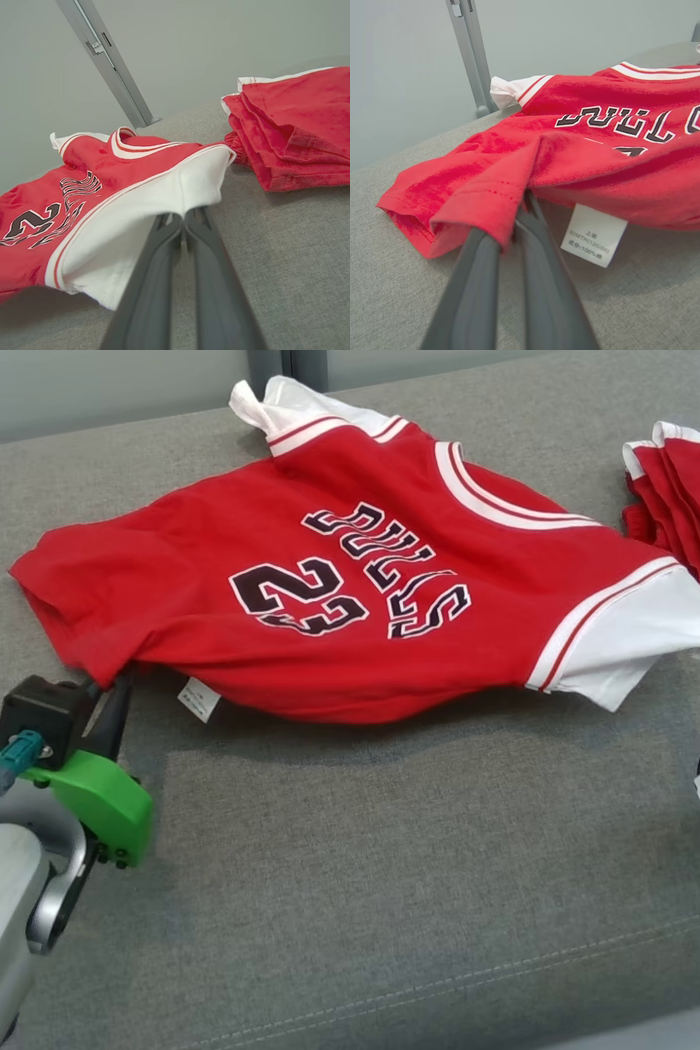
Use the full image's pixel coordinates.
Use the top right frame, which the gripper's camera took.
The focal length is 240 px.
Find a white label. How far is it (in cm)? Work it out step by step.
Position in the image: (593, 235)
Endpoints: (584, 260), (602, 212)
Size in pixels = sqrt((602 - 584)^2 + (260 - 212)^2) = 51 px
True size ≈ 2.6 cm
Distance from the camera = focal length * true size / size in pixels = 240 * 2.6 / 51 = 12.2 cm
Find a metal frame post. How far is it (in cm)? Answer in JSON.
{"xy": [471, 55], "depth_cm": 58.6}
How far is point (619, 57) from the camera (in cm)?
81.4
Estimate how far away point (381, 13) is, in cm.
46.3
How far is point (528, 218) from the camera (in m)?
0.077
